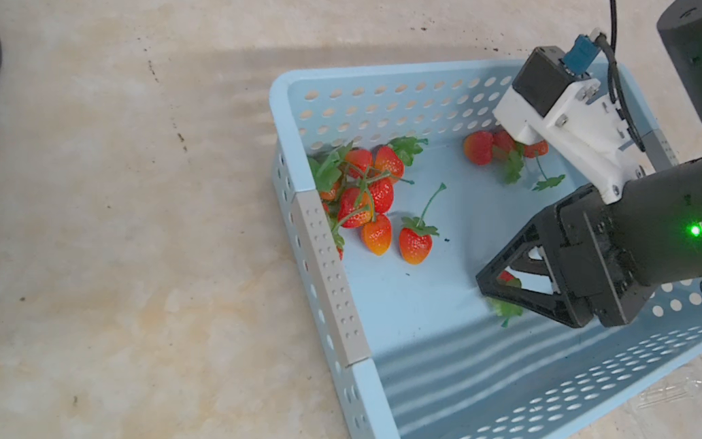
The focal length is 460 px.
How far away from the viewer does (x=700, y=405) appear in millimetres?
361

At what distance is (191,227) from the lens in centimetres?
27.6

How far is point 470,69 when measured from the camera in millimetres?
293

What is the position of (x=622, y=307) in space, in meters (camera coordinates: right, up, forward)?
(0.133, -0.040, 0.216)

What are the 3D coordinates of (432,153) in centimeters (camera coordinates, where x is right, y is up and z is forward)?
(6.5, 4.8, 35.6)

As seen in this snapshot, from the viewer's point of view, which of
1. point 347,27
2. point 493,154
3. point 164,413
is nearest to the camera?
point 164,413

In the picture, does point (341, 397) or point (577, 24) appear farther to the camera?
point (577, 24)

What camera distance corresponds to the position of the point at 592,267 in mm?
221

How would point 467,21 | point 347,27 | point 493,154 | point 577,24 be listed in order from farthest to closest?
1. point 577,24
2. point 467,21
3. point 347,27
4. point 493,154

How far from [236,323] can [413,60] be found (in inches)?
10.12

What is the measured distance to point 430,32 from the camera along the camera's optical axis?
1.369 ft

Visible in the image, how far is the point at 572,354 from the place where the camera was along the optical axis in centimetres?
32.6

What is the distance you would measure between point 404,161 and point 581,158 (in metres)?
0.118

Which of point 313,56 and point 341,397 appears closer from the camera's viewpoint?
point 341,397

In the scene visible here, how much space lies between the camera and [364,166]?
0.970 ft

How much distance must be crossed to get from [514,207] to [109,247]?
285mm

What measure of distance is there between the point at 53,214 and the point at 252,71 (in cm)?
15.4

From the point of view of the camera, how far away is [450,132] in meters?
0.353

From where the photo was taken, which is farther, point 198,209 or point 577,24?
point 577,24

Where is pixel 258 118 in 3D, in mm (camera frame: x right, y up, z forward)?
(-63, 65, 320)

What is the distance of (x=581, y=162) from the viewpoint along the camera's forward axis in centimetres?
23.8

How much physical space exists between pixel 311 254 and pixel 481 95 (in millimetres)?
187

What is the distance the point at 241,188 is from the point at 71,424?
146 millimetres
